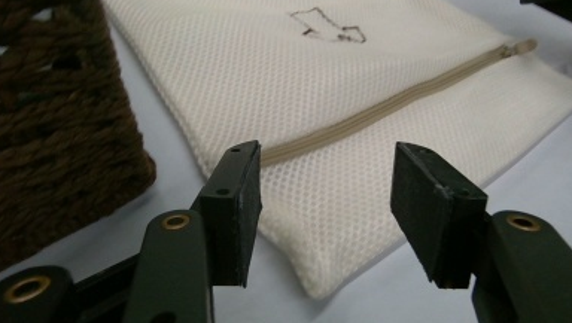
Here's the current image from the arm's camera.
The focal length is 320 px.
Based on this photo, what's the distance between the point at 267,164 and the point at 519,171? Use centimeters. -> approximately 16.2cm
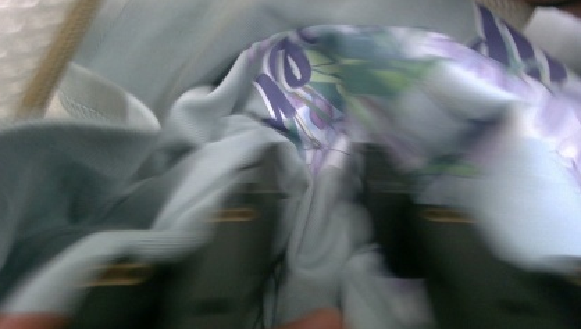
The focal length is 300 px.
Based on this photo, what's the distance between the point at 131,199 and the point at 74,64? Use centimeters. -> approximately 5.5cm
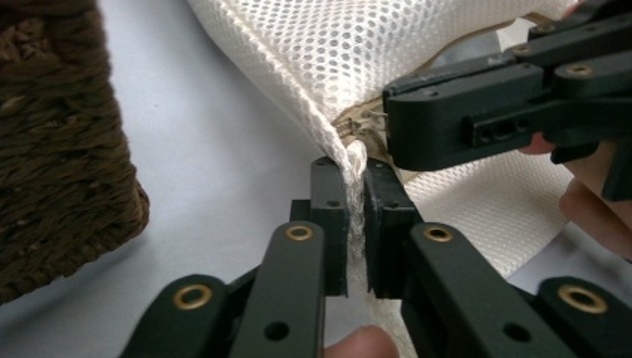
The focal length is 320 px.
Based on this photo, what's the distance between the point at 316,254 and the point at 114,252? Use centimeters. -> approximately 7.5cm
